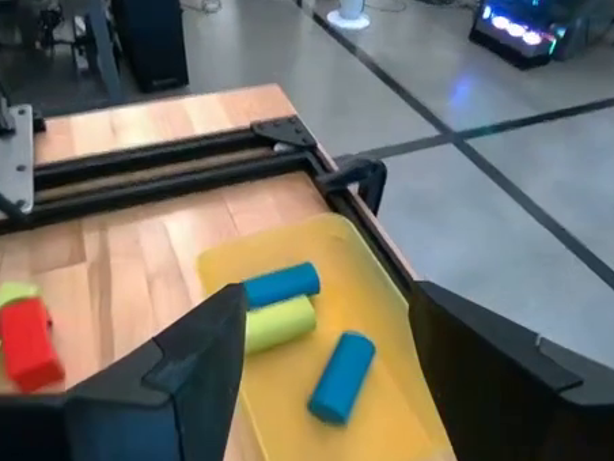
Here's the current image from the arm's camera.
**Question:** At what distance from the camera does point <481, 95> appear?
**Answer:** I'd estimate 2.4m.

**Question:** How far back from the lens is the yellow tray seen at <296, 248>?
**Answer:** Somewhere near 0.4m.

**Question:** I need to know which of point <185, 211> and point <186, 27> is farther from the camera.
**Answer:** I think point <186, 27>.

